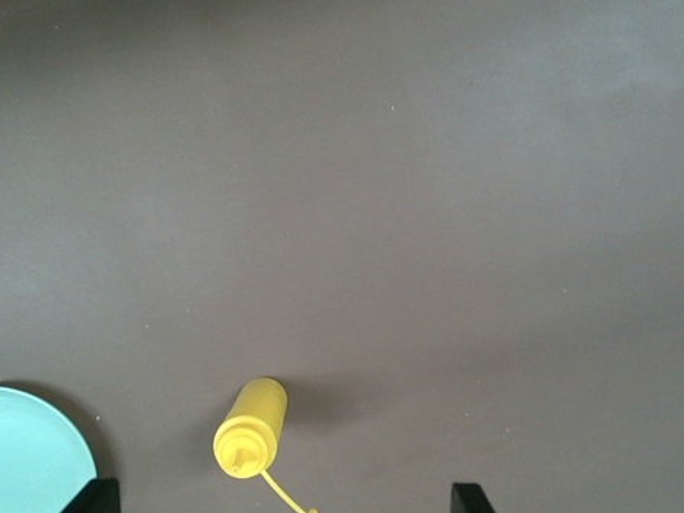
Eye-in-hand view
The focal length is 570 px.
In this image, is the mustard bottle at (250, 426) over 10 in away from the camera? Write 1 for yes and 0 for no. 1
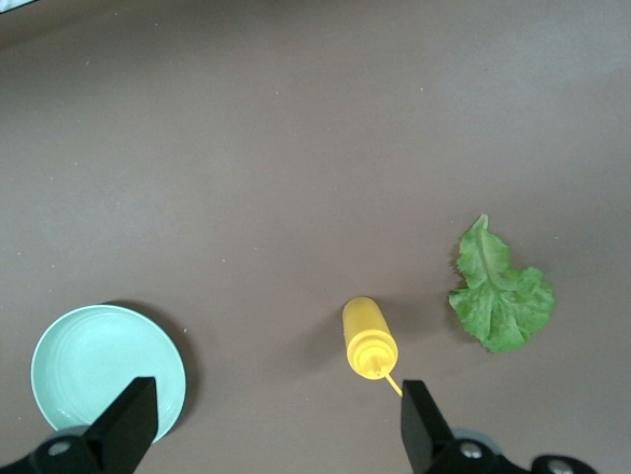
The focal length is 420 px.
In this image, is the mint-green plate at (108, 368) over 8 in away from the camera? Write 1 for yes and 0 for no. 1
